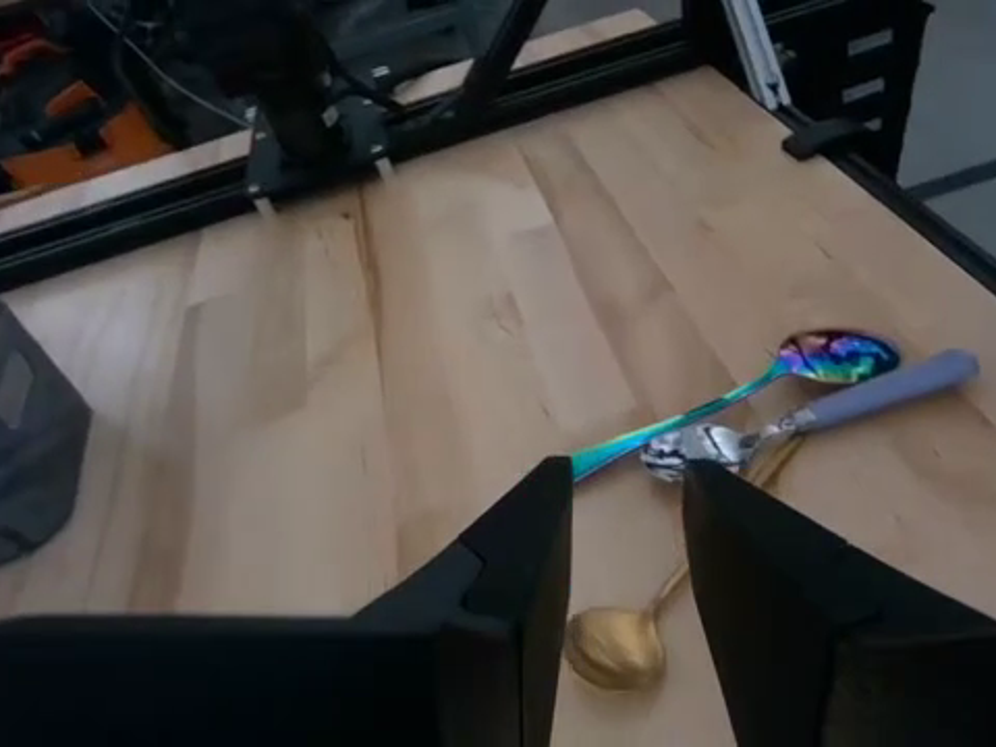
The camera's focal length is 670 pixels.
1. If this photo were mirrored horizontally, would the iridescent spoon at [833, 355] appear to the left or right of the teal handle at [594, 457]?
left
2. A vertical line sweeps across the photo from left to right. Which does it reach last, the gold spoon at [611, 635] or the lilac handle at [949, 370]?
the lilac handle
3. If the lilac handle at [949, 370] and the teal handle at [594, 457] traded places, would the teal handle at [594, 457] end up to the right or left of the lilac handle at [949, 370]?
right
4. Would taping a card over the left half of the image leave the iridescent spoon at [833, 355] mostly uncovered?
yes
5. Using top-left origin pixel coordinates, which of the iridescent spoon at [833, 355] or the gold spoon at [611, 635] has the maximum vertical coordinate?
the gold spoon
